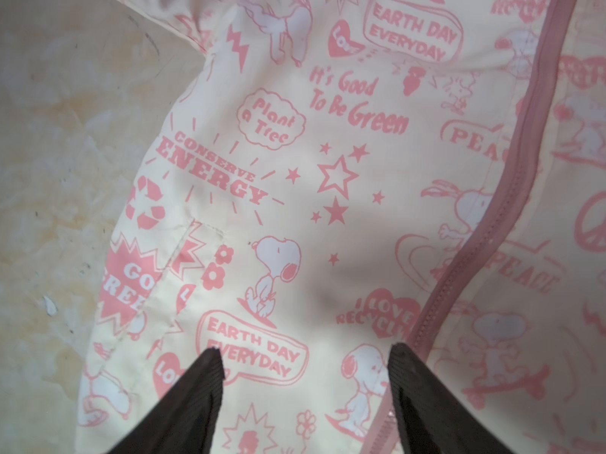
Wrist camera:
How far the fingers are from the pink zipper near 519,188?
13.7 cm.

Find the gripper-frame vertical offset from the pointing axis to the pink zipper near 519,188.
Up 4.4 cm.

